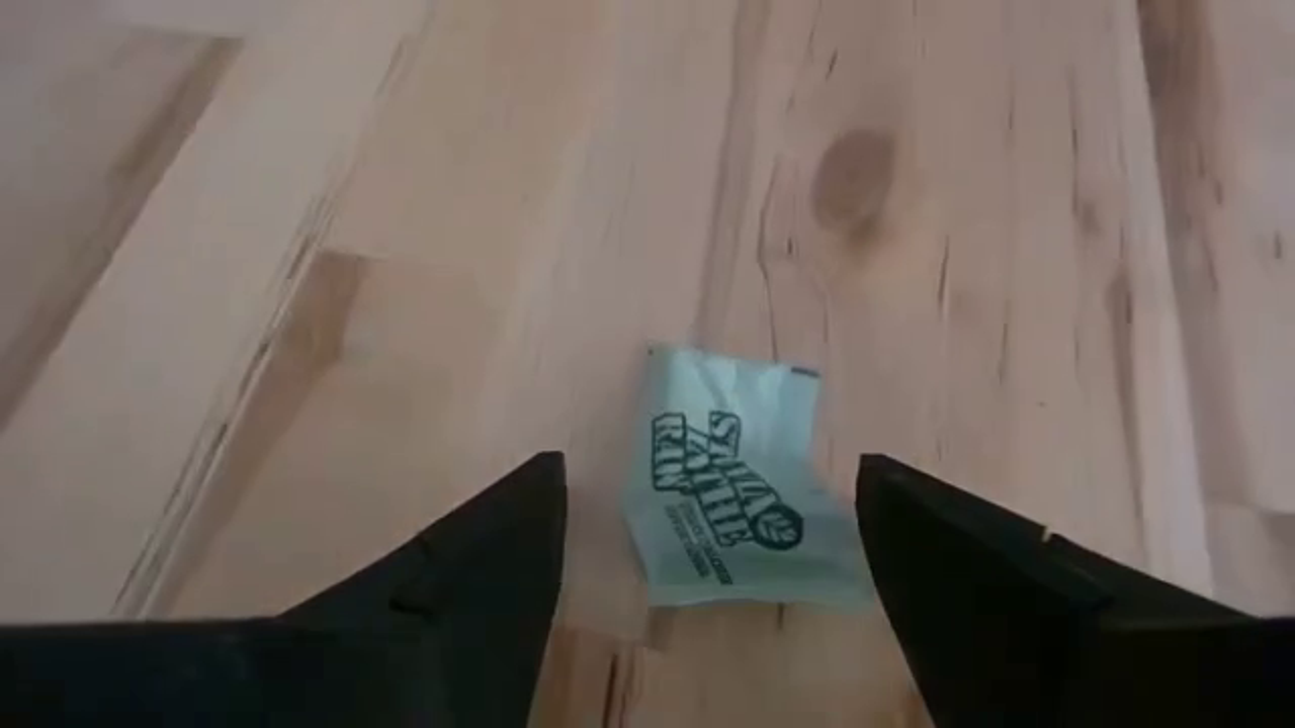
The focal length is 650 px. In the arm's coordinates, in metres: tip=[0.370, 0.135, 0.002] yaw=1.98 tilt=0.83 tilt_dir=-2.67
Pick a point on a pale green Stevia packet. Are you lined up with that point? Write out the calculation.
Pale green Stevia packet: at (743, 532)
Spot straight below the gripper: (720, 497)
Gap right in the image ≈ 0.004 m
Gap up in the image ≈ -0.007 m
Image right, in the arm's axes = (cos(yaw), sin(yaw)) = (cos(1.98), sin(1.98)) = (-0.398, 0.917)
Image up, in the arm's axes = (-sin(yaw), cos(yaw)) = (-0.917, -0.398)
Move = gap right × image right + gap up × image up = 0.004 × (-0.398, 0.917) + (-0.007) × (-0.917, -0.398) = (0.005, 0.006) m
New position = tip + move = (0.370, 0.135) + (0.005, 0.006) = (0.375, 0.141) m
Length of the move = √(0.005² + 0.006²) = 0.008 m
Lined up (within 0.02 m)? 0.008 < 0.02, so yes
